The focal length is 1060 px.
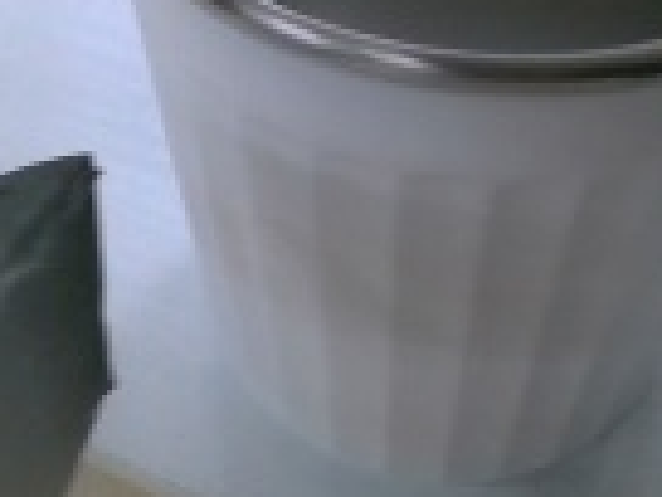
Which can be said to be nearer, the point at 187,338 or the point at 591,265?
the point at 591,265

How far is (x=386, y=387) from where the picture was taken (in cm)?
14.3

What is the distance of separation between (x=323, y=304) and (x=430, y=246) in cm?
2.2

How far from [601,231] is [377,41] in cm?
3.6

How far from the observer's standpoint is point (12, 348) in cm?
8.0

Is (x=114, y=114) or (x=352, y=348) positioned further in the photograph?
(x=114, y=114)

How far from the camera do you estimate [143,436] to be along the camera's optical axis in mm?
182

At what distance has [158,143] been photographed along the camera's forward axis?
0.716 feet

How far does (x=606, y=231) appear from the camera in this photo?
0.111 meters

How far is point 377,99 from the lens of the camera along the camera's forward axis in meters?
0.094

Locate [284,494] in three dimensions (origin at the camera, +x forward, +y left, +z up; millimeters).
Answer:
(175, 7, -39)

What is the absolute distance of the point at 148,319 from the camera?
0.194 metres

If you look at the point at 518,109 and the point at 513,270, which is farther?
the point at 513,270

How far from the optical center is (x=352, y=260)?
0.388 ft

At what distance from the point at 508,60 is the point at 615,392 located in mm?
81

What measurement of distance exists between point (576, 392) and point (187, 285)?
0.265 ft

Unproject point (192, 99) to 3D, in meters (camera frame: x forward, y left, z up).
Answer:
(0.109, 0.014, 0.015)

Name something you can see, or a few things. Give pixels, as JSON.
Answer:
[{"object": "white steel-lined mug", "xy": [498, 36]}]
